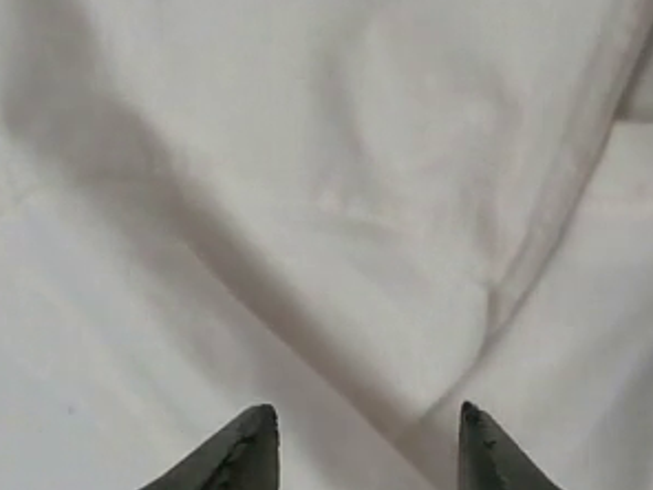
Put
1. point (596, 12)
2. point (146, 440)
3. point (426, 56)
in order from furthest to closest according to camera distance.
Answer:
point (146, 440) > point (426, 56) > point (596, 12)

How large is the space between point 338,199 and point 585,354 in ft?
0.274

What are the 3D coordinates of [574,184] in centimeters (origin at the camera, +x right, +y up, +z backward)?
(6.6, 1.6, -22.7)

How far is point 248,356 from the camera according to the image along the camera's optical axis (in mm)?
266

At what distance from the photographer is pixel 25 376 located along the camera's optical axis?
324mm

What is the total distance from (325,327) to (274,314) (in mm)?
17

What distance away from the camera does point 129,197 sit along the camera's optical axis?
0.918ft

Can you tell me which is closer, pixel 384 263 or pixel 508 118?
pixel 508 118

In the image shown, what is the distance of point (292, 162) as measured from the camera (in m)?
0.259

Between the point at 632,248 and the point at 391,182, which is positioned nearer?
the point at 632,248

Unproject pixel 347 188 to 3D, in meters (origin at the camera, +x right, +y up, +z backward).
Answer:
(0.006, 0.016, -0.254)

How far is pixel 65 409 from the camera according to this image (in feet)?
1.049

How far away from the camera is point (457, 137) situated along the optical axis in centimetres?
23.7

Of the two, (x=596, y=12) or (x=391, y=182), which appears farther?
(x=391, y=182)

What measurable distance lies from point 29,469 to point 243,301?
4.93 inches

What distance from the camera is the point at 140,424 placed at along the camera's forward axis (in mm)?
306

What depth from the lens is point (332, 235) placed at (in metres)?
0.260

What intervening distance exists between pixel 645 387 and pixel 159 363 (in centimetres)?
14.8

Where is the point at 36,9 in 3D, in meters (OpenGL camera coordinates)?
(-0.089, 0.072, -0.283)

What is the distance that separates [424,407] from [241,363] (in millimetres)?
57

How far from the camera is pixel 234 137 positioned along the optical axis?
265 millimetres

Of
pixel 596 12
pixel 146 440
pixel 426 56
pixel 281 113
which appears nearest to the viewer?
pixel 596 12

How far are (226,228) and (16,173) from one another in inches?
2.80
